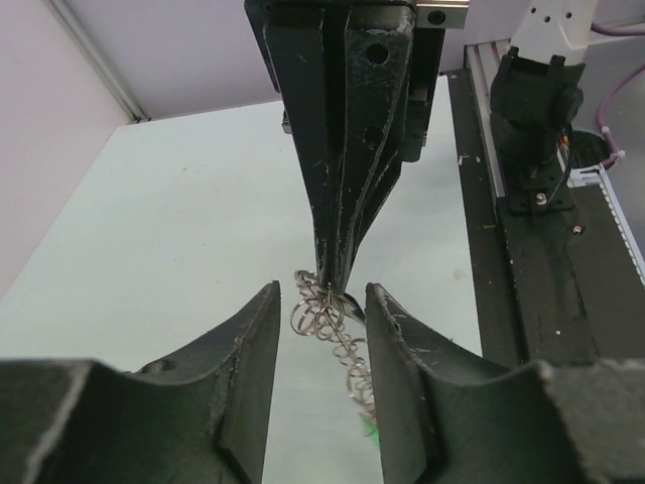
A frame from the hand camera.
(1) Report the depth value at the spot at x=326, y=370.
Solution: Maybe 16.5 inches.
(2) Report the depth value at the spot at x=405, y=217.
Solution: Maybe 20.5 inches.
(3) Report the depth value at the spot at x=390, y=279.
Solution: Maybe 18.4 inches.
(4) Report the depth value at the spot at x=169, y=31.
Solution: Maybe 29.6 inches.
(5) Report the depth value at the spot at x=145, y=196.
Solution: Maybe 26.9 inches.
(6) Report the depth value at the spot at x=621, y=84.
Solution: Maybe 21.9 inches.
